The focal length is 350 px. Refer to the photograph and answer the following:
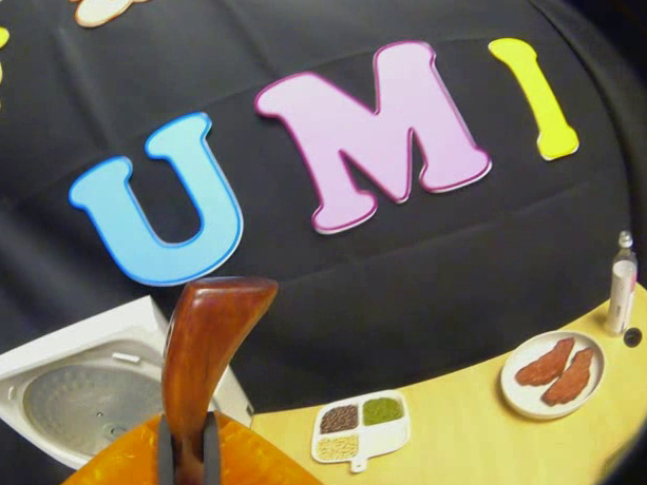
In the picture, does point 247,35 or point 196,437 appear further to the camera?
point 247,35

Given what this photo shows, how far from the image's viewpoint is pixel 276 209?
601mm

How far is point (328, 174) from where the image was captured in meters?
0.59

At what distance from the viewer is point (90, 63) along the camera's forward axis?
0.51 meters

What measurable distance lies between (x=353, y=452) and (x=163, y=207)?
0.60 meters

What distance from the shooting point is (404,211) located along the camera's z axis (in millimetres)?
608

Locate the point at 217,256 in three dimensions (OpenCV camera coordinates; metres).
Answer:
(-0.197, 0.030, 0.613)

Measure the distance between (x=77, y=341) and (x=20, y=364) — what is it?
0.07 meters

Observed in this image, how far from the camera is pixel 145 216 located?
0.59m

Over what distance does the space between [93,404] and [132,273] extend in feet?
1.39

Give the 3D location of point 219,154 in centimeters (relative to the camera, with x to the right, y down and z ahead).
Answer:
(-17.8, -18.3, 57.3)

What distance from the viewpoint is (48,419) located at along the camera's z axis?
0.707 ft

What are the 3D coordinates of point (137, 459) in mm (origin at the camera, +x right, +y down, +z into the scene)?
(-51, 79, 75)

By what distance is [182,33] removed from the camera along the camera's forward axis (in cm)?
51.0

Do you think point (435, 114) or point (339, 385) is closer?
point (435, 114)

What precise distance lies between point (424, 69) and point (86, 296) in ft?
2.94

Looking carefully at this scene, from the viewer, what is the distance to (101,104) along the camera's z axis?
0.53 meters

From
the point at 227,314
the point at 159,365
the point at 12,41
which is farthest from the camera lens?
the point at 12,41

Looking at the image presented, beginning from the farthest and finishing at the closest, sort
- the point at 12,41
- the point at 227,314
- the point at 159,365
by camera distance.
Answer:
the point at 12,41
the point at 159,365
the point at 227,314

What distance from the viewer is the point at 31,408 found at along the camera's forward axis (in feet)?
0.66

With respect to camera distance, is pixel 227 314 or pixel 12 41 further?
pixel 12 41

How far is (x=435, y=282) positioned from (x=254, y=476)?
611 millimetres

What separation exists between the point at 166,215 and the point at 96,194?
0.535ft
